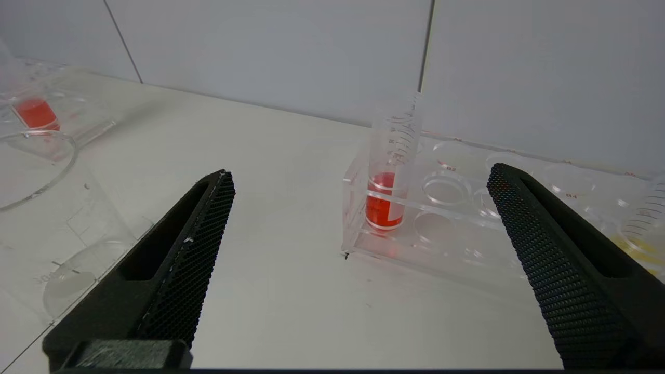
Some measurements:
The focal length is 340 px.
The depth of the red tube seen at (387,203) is 8.9 inches.
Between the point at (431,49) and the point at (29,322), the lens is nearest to the point at (29,322).
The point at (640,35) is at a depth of 9.9 inches.
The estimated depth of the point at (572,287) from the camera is 3.1 inches.
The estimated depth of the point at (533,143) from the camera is 13.2 inches.
